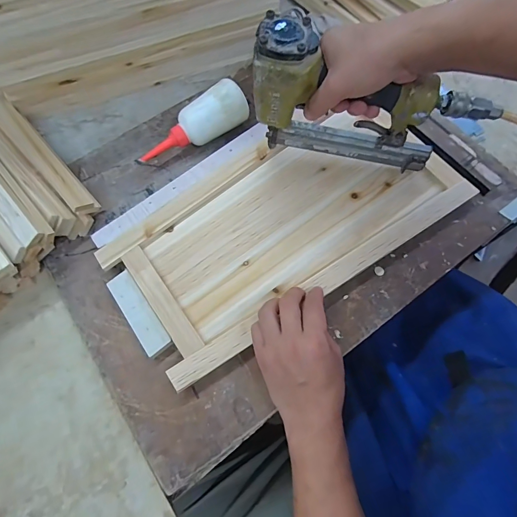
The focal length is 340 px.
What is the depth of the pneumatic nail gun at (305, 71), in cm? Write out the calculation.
Endpoints: (266, 11), (481, 118)
Real size ≈ 27.0 cm
Size in the image = √((481 - 266)² + (118 - 11)²) = 240 px
Depth = focal length · real size / size in the image = 340 · 27.0 / 240 = 38.2 cm
